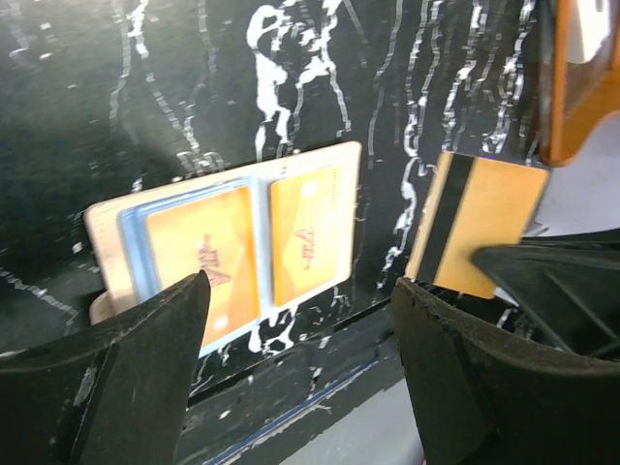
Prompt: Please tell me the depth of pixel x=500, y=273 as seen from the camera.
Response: That's 21.5 cm.

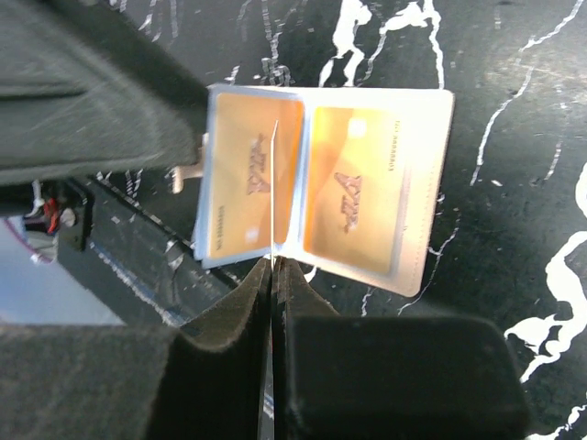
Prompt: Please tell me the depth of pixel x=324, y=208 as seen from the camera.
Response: That's 20.7 cm.

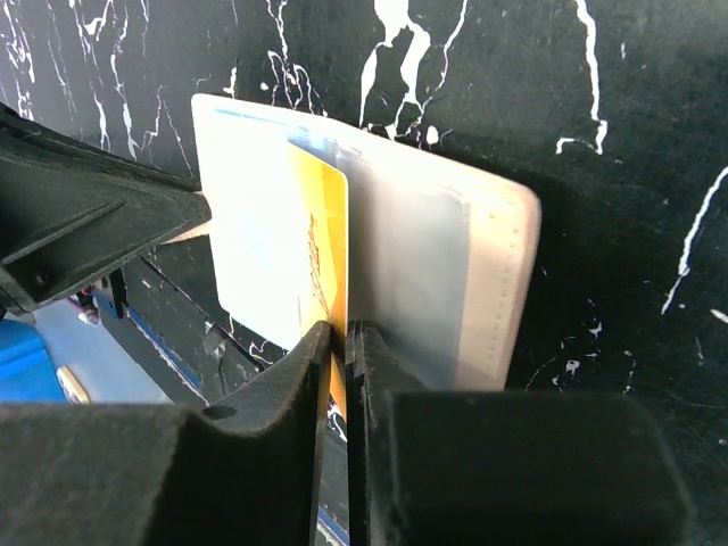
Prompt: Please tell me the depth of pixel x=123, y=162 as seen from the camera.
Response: That's 18.9 cm.

